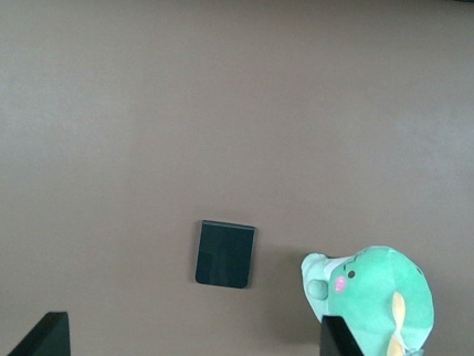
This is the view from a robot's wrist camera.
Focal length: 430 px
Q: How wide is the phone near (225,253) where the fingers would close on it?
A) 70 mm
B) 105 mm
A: A) 70 mm
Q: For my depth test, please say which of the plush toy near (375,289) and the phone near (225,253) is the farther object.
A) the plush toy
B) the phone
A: B) the phone
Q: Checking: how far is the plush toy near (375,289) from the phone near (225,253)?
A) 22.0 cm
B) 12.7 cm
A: A) 22.0 cm
